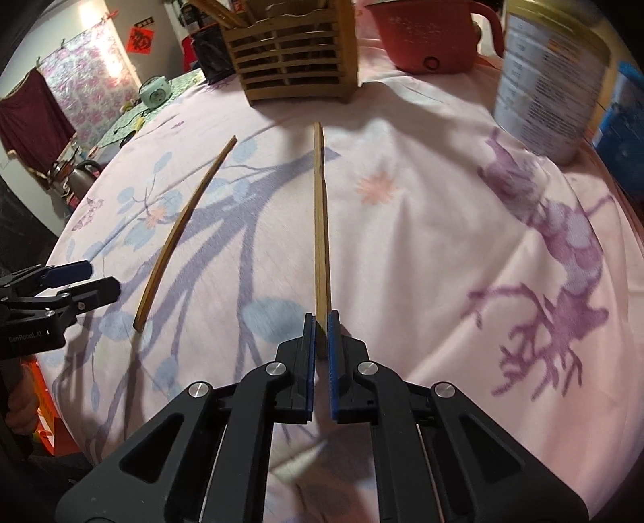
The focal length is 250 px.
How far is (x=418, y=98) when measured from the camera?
235mm

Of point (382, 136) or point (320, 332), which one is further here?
point (382, 136)

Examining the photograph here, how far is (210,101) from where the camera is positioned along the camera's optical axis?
333 mm

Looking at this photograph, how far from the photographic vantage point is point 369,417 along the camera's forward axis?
2.48 inches

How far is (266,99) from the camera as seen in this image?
0.28 meters

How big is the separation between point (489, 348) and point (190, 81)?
199.8 cm

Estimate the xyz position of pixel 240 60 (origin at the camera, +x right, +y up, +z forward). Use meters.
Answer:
(-0.100, 0.241, 0.219)

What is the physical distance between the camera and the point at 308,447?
0.312 feet

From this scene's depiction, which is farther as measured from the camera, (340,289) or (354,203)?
(354,203)

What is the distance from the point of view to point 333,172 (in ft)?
0.61

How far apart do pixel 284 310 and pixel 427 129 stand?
0.21 meters

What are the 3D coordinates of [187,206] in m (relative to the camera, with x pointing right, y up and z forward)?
(-0.121, 0.046, 0.194)

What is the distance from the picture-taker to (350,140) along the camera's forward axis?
0.20 m

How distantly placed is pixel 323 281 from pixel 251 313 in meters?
0.04

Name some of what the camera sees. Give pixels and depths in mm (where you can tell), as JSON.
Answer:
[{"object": "red electric pot", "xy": [426, 31]}, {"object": "wooden utensil holder", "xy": [296, 52], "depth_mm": 202}, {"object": "large tin can", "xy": [552, 76]}]

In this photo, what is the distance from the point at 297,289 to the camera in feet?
0.46

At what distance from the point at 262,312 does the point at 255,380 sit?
69 millimetres

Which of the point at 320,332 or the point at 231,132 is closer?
the point at 320,332
